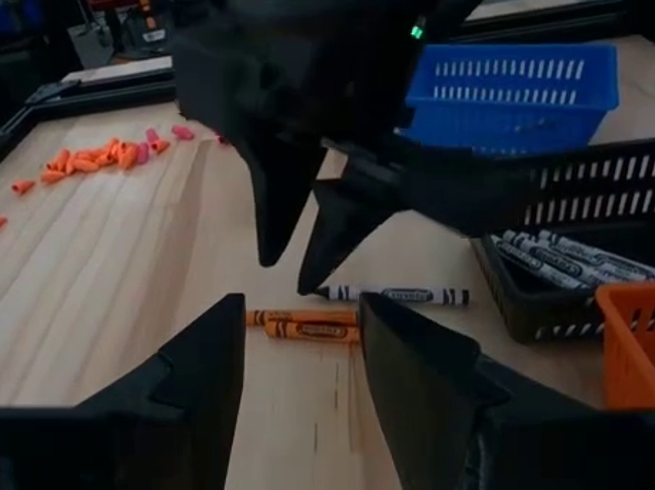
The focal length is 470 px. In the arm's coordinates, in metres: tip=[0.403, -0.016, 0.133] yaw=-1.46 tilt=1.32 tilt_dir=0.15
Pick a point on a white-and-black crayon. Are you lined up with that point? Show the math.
White-and-black crayon: at (419, 296)
Going straight down, the gripper lands: below the picture
Gap right in the picture ≈ 0.058 m
Gap up in the picture ≈ 0.126 m
Picture right, in the arm's axes = (cos(yaw), sin(yaw)) = (cos(-1.46), sin(-1.46)) = (0.111, -0.994)
Picture up, in the arm's axes = (-sin(yaw), cos(yaw)) = (0.994, 0.111)
Move = gap right · picture right + gap up · picture up = 0.058 · (0.111, -0.994) + 0.126 · (0.994, 0.111) = (0.132, -0.044) m
Target = tip + move = (0.403, -0.016) + (0.132, -0.044) = (0.535, -0.060) m
Length of the move = √(0.132² + (-0.044)²) = 0.139 m
Lined up (within 0.02 m)? 0.139 ≥ 0.02, so no
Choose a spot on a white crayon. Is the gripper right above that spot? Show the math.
White crayon: at (569, 249)
Going straight down, the gripper lands: below the picture
Gap right in the picture ≈ 0.149 m
Gap up in the picture ≈ 0.138 m
Picture right, in the arm's axes = (cos(yaw), sin(yaw)) = (cos(-1.46), sin(-1.46)) = (0.111, -0.994)
Picture up, in the arm's axes = (-sin(yaw), cos(yaw)) = (0.994, 0.111)
Move = gap right · picture right + gap up · picture up = 0.149 · (0.111, -0.994) + 0.138 · (0.994, 0.111) = (0.154, -0.133) m
Target = tip + move = (0.403, -0.016) + (0.154, -0.133) = (0.557, -0.149) m
Length of the move = √(0.154² + (-0.133)²) = 0.203 m
Lined up (within 0.02 m)? 0.203 ≥ 0.02, so no
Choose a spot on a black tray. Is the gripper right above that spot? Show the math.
Black tray: at (632, 195)
Going straight down, the gripper lands: below the picture
Gap right in the picture ≈ 0.196 m
Gap up in the picture ≈ 0.163 m
Picture right, in the arm's axes = (cos(yaw), sin(yaw)) = (cos(-1.46), sin(-1.46)) = (0.111, -0.994)
Picture up, in the arm's axes = (-sin(yaw), cos(yaw)) = (0.994, 0.111)
Move = gap right · picture right + gap up · picture up = 0.196 · (0.111, -0.994) + 0.163 · (0.994, 0.111) = (0.184, -0.177) m
Target = tip + move = (0.403, -0.016) + (0.184, -0.177) = (0.587, -0.193) m
Length of the move = √(0.184² + (-0.177)²) = 0.255 m
Lined up (within 0.02 m)? 0.255 ≥ 0.02, so no
